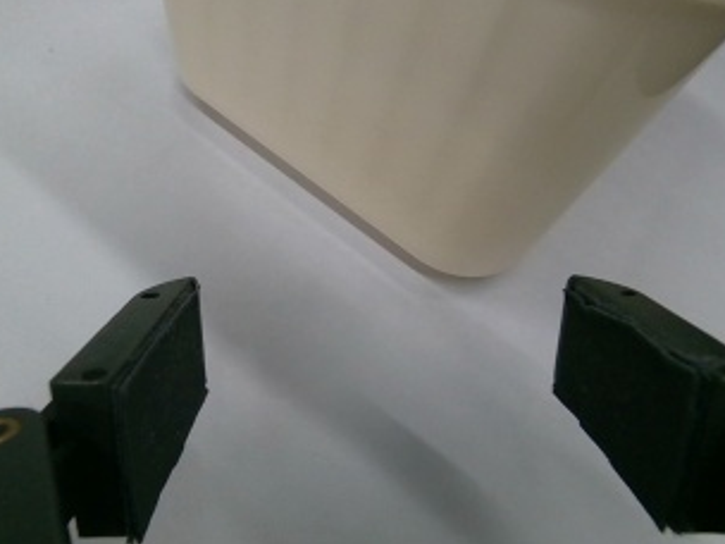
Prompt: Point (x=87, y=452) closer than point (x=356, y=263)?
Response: yes

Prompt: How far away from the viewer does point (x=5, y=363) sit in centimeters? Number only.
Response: 13.0

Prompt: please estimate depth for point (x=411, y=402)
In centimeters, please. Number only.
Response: 14.9

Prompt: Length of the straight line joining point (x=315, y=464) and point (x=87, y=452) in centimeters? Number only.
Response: 7.8

